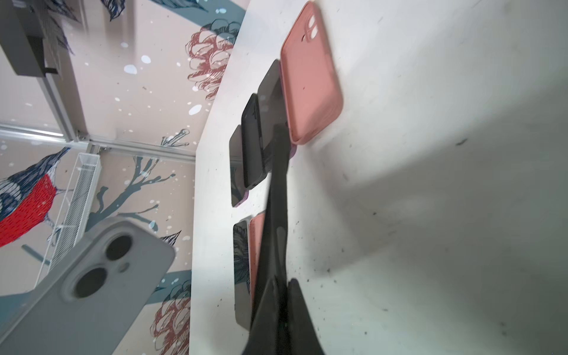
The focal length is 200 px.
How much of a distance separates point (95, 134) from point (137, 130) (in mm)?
145

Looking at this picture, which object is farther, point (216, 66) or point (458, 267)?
point (216, 66)

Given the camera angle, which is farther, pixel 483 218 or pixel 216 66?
pixel 216 66

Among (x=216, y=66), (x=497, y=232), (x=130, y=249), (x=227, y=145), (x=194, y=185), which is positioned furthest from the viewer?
(x=194, y=185)

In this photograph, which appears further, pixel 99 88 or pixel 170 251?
pixel 99 88

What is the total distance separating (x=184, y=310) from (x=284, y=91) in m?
0.790

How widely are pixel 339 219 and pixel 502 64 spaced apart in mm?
132

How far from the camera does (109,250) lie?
0.111 metres

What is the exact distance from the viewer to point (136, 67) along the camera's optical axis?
57.6 centimetres

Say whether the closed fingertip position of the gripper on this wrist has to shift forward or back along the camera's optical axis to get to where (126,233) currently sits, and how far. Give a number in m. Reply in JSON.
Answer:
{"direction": "forward", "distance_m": 0.023}

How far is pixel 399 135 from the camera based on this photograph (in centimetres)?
14.0

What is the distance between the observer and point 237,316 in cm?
32.4

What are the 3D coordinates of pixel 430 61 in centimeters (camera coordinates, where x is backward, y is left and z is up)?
(-12.8, -9.5, 6.8)

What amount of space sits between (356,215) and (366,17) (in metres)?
0.161

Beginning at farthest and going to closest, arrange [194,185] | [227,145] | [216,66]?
[194,185], [216,66], [227,145]

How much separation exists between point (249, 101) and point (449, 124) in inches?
12.18

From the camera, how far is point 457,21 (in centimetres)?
11.8

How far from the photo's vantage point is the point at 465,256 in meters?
0.104

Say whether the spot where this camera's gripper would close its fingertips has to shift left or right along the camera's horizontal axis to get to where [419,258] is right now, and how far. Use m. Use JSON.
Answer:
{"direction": "right", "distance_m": 0.084}

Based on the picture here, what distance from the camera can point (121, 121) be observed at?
72.4cm

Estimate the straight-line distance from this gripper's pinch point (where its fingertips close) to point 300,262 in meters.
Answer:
0.128

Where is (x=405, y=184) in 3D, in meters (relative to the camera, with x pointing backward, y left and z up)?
(-0.133, -0.082, -0.006)

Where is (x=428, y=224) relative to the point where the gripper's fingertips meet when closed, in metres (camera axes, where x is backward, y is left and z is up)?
(-0.026, -0.088, 0.022)

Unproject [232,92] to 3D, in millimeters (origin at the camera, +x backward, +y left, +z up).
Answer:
(-501, 128, 192)

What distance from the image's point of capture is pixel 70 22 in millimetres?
468

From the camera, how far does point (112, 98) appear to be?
64.5 centimetres

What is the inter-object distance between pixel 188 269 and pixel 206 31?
74.7 cm
